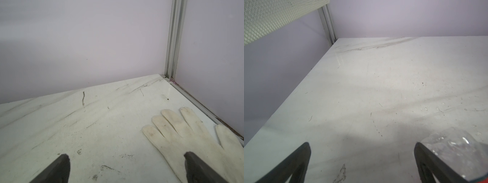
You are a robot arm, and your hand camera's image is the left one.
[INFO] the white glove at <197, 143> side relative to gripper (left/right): right
